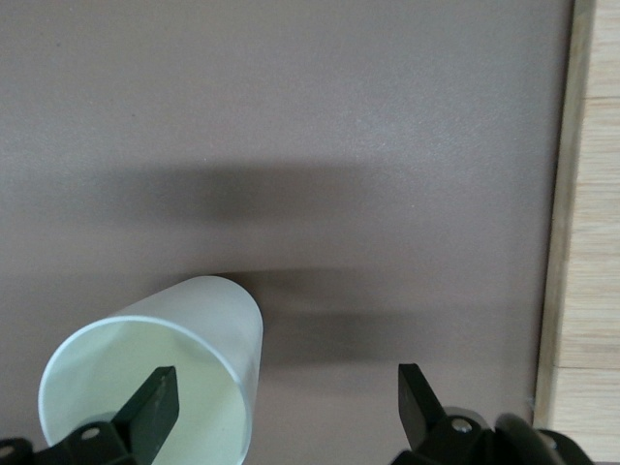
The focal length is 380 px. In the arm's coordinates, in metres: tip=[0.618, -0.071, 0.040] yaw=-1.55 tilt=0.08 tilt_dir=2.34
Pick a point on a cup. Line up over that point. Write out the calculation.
Cup: at (199, 326)
Where the gripper would land: (296, 329)
Offset right in the picture ~ -0.026 m
Offset up in the picture ~ 0.034 m
Picture right, in the arm's axes = (cos(yaw), sin(yaw)) = (cos(-1.55), sin(-1.55)) = (0.021, -1.000)
Picture up, in the arm's axes = (-sin(yaw), cos(yaw)) = (1.000, 0.021)
Move = offset right * picture right + offset up * picture up = -0.026 * (0.021, -1.000) + 0.034 * (1.000, 0.021) = (0.033, 0.027) m
Target = tip + move = (0.618, -0.071) + (0.033, 0.027) = (0.651, -0.044) m
Length of the move = sqrt(0.033**2 + 0.027**2) = 0.043 m
Lined up already (within 0.02 m)? 0.043 >= 0.02, so no
